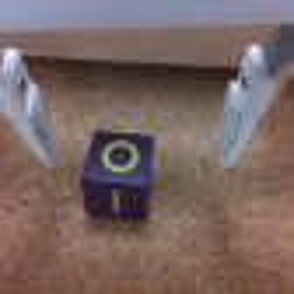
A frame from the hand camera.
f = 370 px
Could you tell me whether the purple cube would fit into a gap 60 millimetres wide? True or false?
True.
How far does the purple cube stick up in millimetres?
Its top is 34 millimetres up.
